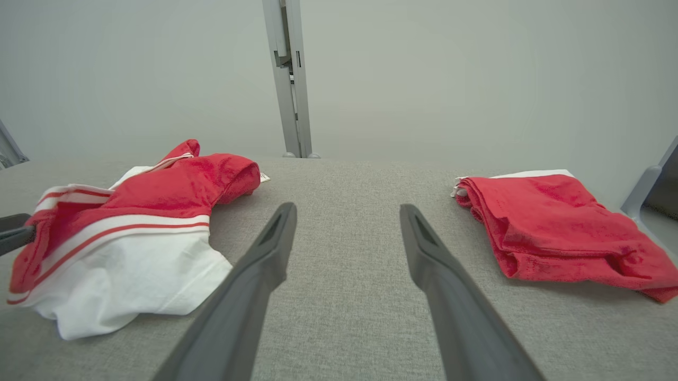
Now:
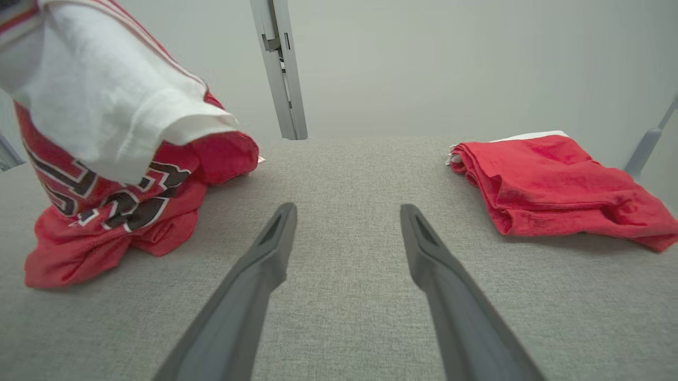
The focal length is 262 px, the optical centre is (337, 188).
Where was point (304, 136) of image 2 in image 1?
[308, 152]
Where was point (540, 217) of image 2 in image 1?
[546, 262]
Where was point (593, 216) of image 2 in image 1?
[598, 265]
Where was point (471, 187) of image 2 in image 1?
[476, 223]
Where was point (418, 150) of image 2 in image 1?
[423, 179]
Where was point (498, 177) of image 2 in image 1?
[505, 219]
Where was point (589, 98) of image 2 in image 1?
[592, 132]
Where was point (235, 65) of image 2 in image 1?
[246, 79]
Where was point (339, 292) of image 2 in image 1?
[340, 330]
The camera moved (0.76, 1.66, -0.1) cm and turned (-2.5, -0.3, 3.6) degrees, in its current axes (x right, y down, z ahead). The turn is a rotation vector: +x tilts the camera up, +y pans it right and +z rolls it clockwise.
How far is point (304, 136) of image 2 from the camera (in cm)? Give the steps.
Same point in image 1: (308, 152)
Lens distortion: small
Without the rotation = (308, 152) rotated by (2.5, 0.3, -3.6) degrees = (307, 142)
Parallax in y = 142 - 136 = 6 px, too small to triangulate
Depth by eye ≈ 75.2 cm
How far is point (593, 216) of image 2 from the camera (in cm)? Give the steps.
Same point in image 1: (598, 265)
Lens distortion: too large to triangulate
Depth by eye ≈ 19.2 cm
